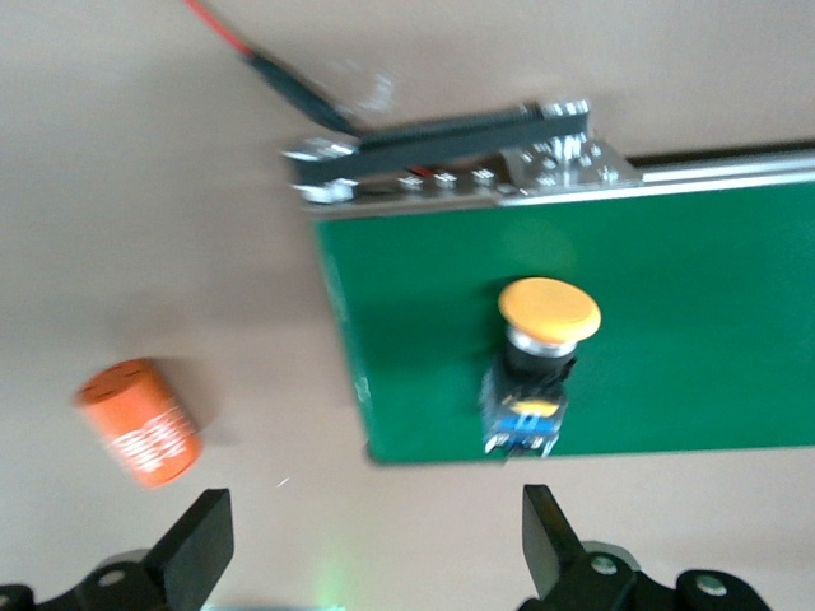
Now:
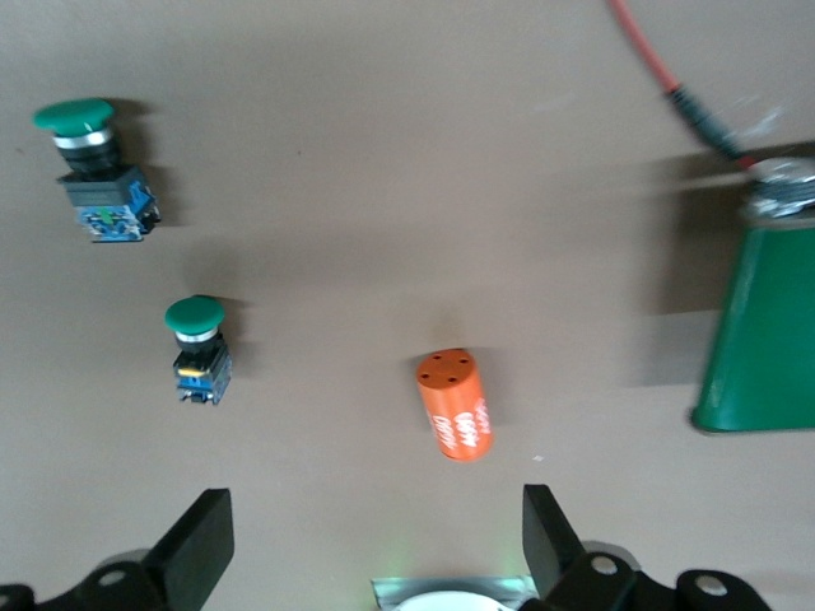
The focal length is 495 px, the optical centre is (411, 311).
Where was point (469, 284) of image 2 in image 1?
[123, 286]
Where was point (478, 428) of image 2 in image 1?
[158, 449]
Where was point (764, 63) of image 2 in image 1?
[346, 21]
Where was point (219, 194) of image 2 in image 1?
out of view
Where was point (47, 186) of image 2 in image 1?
out of view
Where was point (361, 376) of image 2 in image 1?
[51, 388]
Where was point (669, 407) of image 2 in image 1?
hidden
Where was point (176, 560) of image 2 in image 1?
on the gripper
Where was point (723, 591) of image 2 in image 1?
on the gripper
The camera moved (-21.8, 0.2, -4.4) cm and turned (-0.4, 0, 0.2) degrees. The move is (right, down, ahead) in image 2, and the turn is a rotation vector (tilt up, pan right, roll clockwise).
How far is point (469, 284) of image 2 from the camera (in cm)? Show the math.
Match in image 1: (123, 286)
Lens distortion: small
With the camera's turn undone = (123, 286) rotated by (0.4, 0, -0.2) degrees = (123, 284)
Parallax in x = 123 - 469 = -346 px
Pixels from centre = 123 - 411 = -288 px
Depth = (focal length · move right - pixels from centre · move ahead) / parallax = (495 · (-21.8) - (-288) · (-4.4)) / (-346) = (-10791 - 1267.2) / (-346) = -12058.2 / (-346) = 34.9 cm
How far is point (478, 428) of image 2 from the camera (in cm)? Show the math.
Match in image 1: (158, 449)
Lens distortion: small
With the camera's turn undone = (158, 449) rotated by (0.4, 0, -0.2) degrees = (159, 446)
Parallax in x = 159 - 478 = -319 px
Pixels from centre = 159 - 411 = -252 px
Depth = (focal length · move right - pixels from centre · move ahead) / parallax = (495 · (-21.8) - (-252) · (-4.4)) / (-319) = (-10791 - 1108.8) / (-319) = -11899.8 / (-319) = 37.3 cm
